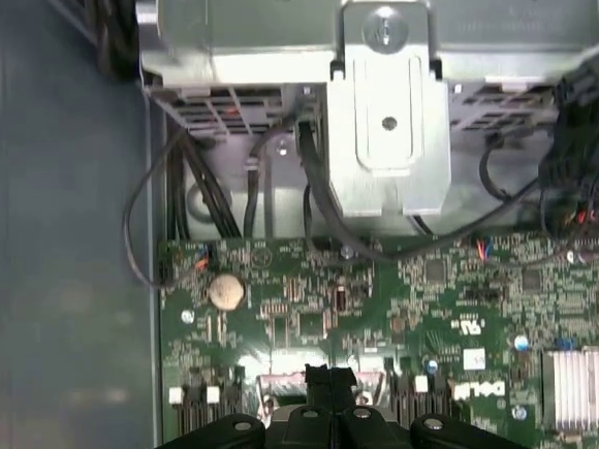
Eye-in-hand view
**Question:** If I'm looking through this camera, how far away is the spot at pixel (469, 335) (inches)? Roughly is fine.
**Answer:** ~10in.

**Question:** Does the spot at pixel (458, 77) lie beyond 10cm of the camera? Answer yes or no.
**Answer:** Yes.

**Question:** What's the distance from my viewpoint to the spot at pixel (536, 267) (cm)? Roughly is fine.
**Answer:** ~24cm.

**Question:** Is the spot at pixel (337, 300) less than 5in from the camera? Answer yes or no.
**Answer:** No.

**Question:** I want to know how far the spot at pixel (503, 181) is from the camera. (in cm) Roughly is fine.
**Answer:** ~26cm.

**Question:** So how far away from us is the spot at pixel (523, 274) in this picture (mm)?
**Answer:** ~243mm.

